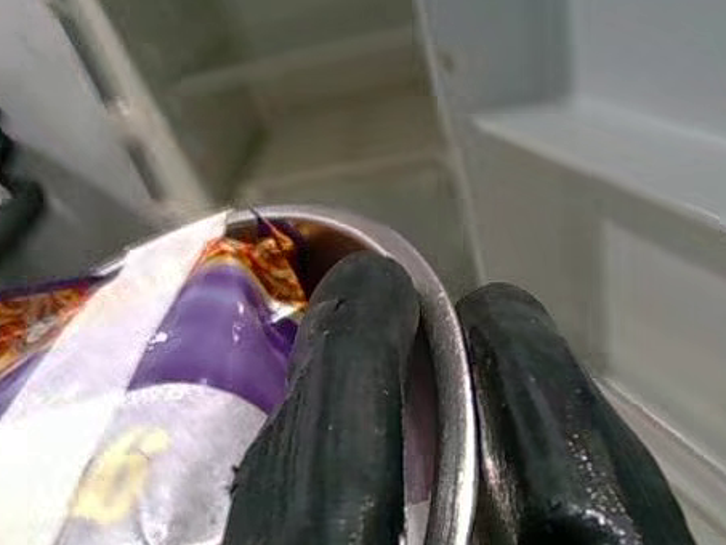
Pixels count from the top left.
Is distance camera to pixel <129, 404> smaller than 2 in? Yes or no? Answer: No
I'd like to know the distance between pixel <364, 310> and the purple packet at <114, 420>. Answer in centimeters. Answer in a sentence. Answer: The distance separating pixel <364, 310> and the purple packet at <114, 420> is roughly 5.7 cm.
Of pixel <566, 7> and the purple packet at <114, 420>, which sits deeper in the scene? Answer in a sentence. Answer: Given pixel <566, 7> and the purple packet at <114, 420>, the farther one from the lens is pixel <566, 7>.
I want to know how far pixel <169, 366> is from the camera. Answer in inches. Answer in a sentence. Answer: In camera coordinates, pixel <169, 366> has a depth of 4.7 in.
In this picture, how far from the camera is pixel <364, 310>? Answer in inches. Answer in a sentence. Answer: The distance from the camera to pixel <364, 310> is 3.2 in.
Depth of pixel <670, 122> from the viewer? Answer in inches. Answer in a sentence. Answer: Measured from the camera, pixel <670, 122> is 16.3 in away.
